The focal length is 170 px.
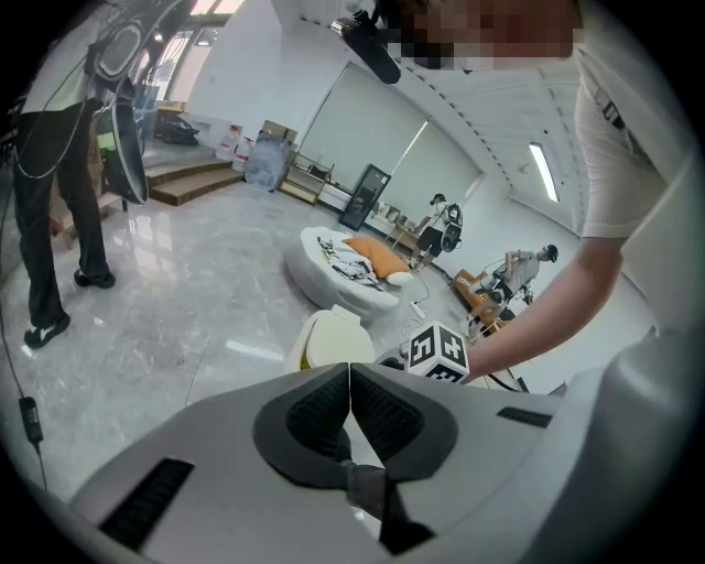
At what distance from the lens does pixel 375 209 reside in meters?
3.178

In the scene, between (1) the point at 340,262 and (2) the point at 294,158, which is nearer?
(1) the point at 340,262

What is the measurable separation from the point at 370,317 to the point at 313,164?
9.316 ft

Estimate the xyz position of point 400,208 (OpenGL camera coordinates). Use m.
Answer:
(1.096, 1.649, -3.350)

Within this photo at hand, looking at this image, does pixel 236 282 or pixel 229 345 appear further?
pixel 236 282

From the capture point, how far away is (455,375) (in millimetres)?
181

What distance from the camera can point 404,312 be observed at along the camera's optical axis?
163.1cm

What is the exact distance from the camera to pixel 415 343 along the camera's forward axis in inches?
9.41

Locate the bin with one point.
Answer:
(327, 343)

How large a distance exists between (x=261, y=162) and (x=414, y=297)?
2.854 metres

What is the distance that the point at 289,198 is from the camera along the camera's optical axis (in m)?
2.419

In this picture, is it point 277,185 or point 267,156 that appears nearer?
point 267,156

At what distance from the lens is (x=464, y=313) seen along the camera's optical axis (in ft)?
9.208

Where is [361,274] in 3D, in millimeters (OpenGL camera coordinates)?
(79, 64, -1090)

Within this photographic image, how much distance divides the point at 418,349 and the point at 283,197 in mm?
2774

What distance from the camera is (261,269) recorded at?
3.455 ft

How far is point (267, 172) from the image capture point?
2.024m

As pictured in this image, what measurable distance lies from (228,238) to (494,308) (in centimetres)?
308.9
